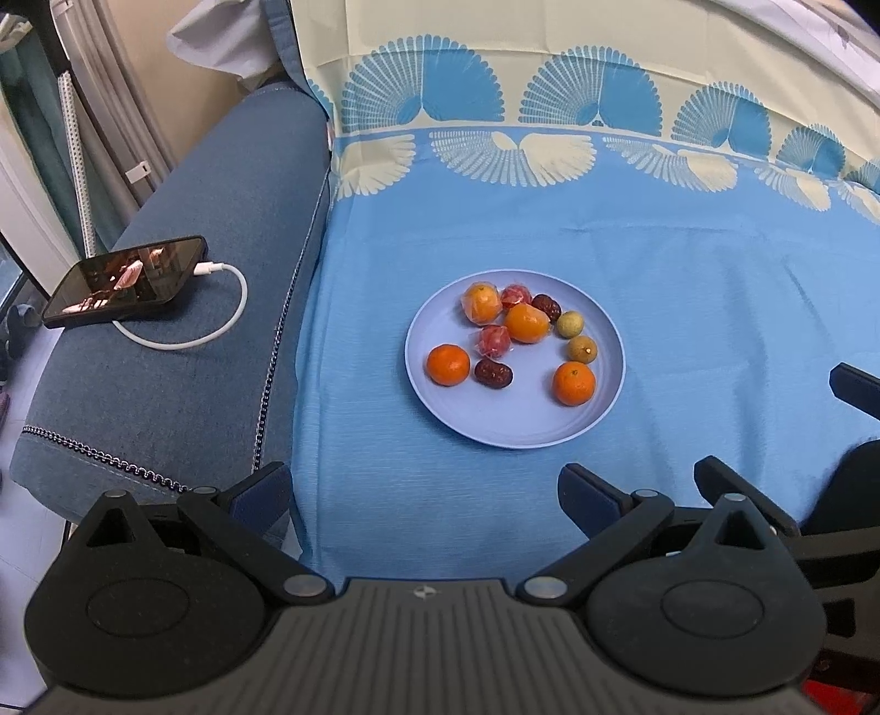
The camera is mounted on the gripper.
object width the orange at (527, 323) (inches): 1.7
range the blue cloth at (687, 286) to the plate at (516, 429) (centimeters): 28.5
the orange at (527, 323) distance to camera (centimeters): 36.7
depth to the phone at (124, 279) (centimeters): 24.9
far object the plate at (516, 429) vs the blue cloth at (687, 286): blue cloth
